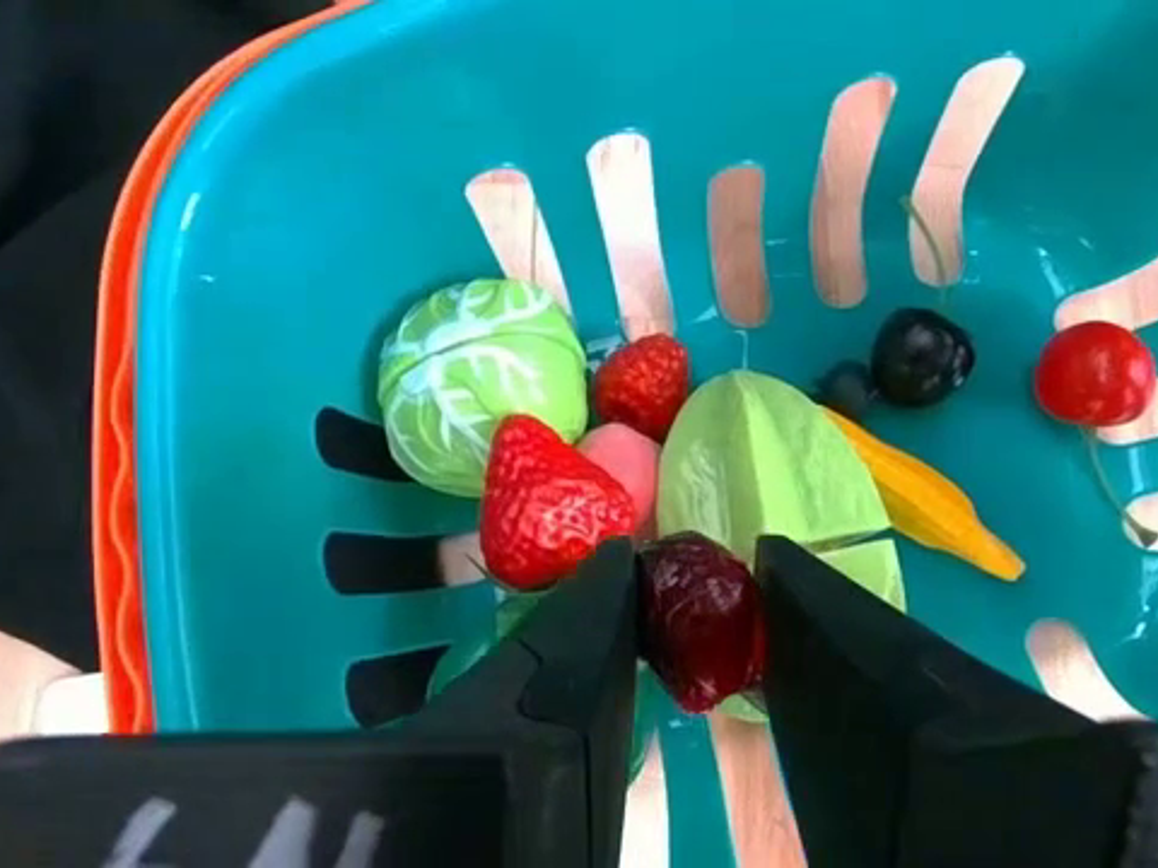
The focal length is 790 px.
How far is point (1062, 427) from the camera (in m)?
0.20
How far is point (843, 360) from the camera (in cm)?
20.5
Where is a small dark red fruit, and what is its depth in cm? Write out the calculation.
Position in the image: (1094, 374)
Edges: (1096, 321), (1096, 425)
Apparent size = 425 - 321 = 104 px
True size ≈ 2.4 cm
Depth = focal length * true size / apparent size = 790 * 2.4 / 104 = 18.2 cm
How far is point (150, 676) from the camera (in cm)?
11.3
